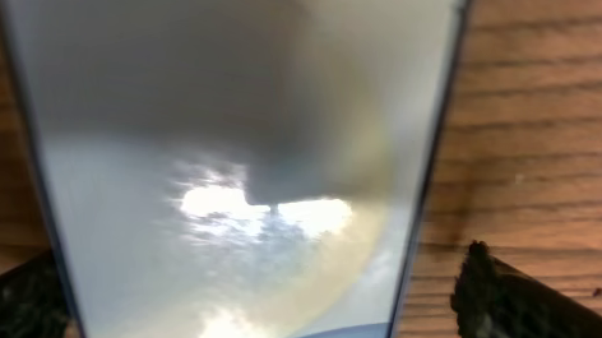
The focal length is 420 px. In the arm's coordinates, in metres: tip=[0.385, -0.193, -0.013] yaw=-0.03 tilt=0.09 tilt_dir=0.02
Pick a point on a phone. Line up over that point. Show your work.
Phone: pixel (232, 24)
Where the gripper would land: (266, 264)
Gap right in the image: about -0.006 m
Gap up in the image: about 0.056 m
Image right, in the arm's axes = (cos(yaw), sin(yaw)) = (cos(-0.03), sin(-0.03)) = (1.000, -0.030)
Image up, in the arm's axes = (-sin(yaw), cos(yaw)) = (0.030, 1.000)
Move = gap right * image right + gap up * image up = -0.006 * (1.000, -0.030) + 0.056 * (0.030, 1.000) = (-0.004, 0.056) m
New position = tip + move = (0.385, -0.193) + (-0.004, 0.056) = (0.381, -0.137) m
Distance to move = sqrt((-0.004)^2 + 0.056^2) = 0.056 m
Lined up already (within 0.02 m)? 0.056 >= 0.02, so no
